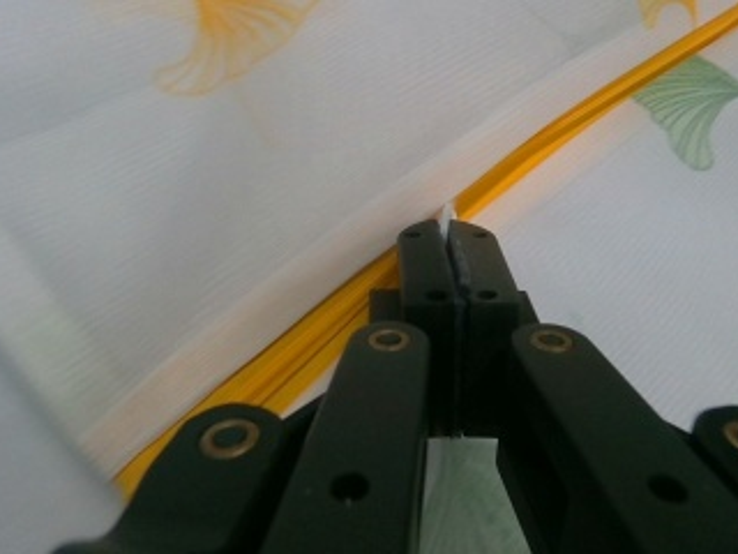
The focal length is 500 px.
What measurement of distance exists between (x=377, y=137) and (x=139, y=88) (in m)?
0.055

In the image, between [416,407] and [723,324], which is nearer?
[416,407]

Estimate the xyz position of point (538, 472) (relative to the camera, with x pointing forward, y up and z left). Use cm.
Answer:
(6.6, -2.7, -2.3)

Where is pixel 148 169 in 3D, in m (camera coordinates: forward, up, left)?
(0.111, 0.023, 0.047)

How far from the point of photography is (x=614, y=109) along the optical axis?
0.462 ft

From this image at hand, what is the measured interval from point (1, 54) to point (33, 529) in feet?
0.305

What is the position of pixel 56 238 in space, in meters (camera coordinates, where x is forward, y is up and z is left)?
(0.104, 0.008, 0.062)

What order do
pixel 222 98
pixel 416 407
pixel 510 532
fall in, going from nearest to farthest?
pixel 416 407 < pixel 510 532 < pixel 222 98

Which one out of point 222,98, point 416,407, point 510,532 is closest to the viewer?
point 416,407

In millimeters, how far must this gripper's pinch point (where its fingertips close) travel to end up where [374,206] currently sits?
28

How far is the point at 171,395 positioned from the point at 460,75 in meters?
0.104

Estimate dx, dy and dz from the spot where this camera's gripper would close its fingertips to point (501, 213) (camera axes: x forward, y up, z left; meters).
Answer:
(0.016, 0.023, -0.015)

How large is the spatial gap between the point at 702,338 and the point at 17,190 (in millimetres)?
163

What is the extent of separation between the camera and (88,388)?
9.0 cm

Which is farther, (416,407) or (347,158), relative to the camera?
(347,158)

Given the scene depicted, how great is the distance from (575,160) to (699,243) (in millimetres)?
41

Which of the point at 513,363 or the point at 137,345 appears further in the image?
the point at 137,345

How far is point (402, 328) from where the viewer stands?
0.253ft

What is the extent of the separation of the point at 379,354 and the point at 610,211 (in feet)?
0.303

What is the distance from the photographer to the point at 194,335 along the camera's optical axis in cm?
9.9

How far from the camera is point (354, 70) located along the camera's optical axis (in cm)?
12.6

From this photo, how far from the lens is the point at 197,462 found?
0.187ft

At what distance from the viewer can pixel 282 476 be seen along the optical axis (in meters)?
0.059

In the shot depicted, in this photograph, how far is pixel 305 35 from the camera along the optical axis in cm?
12.4

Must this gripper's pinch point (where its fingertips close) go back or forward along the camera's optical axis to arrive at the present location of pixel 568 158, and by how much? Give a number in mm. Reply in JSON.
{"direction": "forward", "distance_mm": 24}

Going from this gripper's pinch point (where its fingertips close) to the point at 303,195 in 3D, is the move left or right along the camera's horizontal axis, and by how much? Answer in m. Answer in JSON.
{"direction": "left", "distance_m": 0.034}

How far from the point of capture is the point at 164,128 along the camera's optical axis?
0.113m
